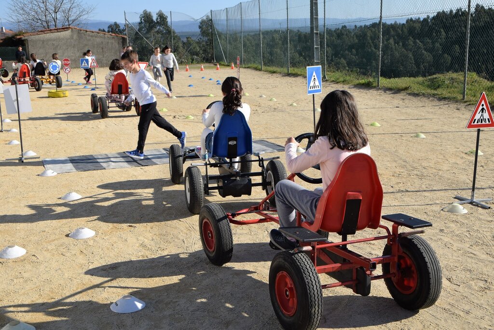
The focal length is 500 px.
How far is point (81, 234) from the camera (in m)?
5.066
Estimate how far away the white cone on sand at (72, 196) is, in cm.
635.5
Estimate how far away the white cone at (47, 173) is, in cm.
747.7
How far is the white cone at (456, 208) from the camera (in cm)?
546.9
